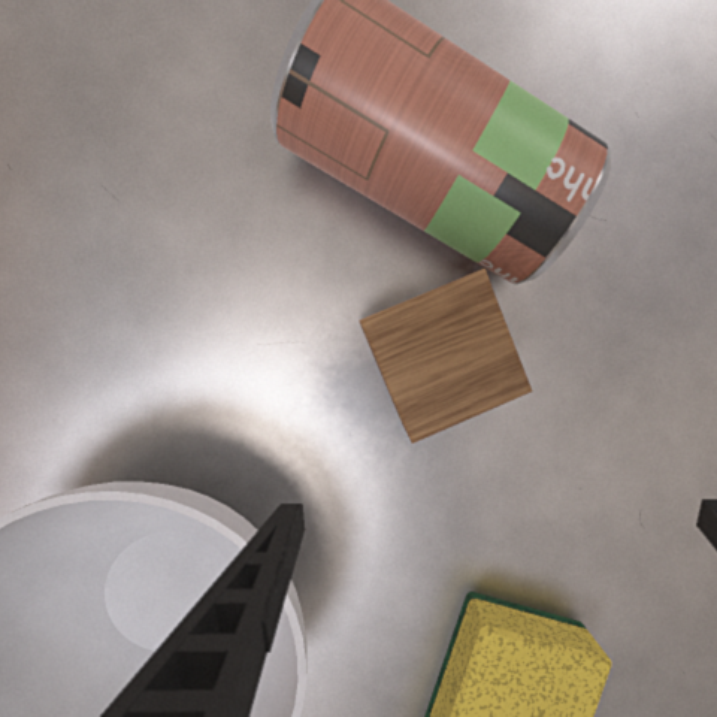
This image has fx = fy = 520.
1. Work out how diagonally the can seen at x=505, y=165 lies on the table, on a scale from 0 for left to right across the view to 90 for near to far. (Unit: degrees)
about 29°
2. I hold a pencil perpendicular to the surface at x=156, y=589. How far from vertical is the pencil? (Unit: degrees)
about 0°
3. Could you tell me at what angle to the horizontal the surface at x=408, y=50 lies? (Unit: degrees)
about 18°
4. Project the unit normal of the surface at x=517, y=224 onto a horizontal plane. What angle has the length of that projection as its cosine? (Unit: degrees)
about 52°
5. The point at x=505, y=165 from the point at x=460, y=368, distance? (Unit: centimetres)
about 7.5 cm
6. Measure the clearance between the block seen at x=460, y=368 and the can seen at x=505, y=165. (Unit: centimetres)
about 0.5 cm
